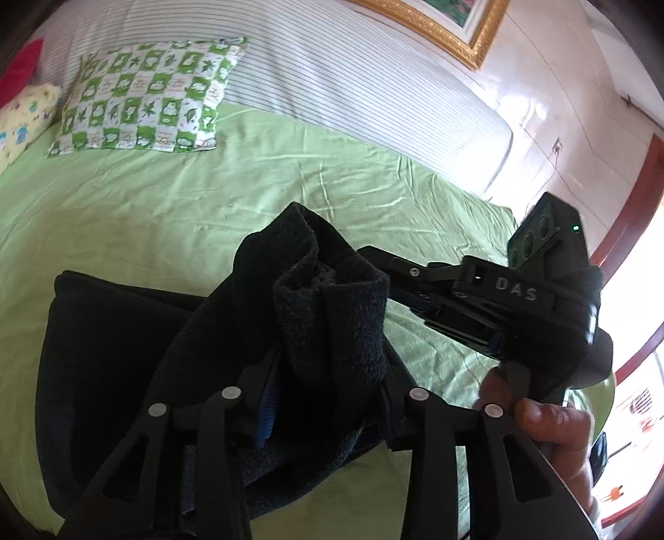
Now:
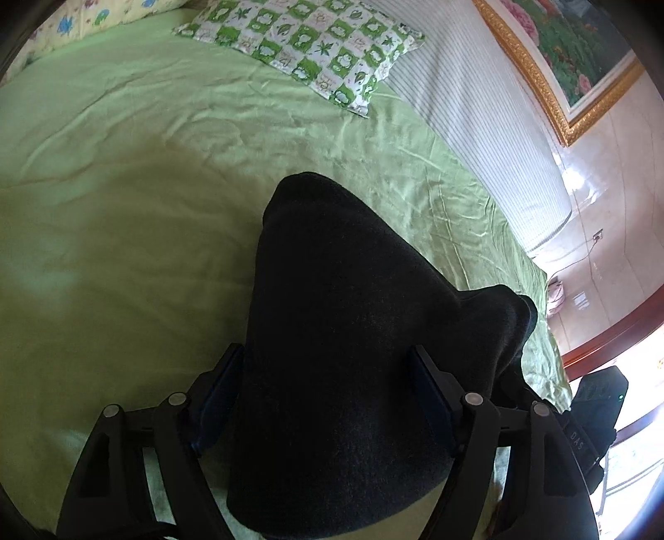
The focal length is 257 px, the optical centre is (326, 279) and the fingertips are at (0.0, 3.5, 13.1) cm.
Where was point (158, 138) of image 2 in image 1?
[24, 274]
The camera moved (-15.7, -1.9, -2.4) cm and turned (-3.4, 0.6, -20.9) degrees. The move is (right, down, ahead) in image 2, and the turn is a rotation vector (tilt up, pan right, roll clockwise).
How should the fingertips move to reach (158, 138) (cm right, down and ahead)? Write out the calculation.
In image 1: (24, 274)
Lens distortion: too large to triangulate
Depth ≈ 12.8 cm
Right of the camera ≈ -11.5 cm
Down from the camera ≈ -9.6 cm
Offset = (right, down, depth) − fingertips = (-11.5, -9.6, 12.8) − (0.0, 3.5, 13.1) = (-11.5, -13.1, -0.3) cm
If I closed now, would that point be between the fingertips? no
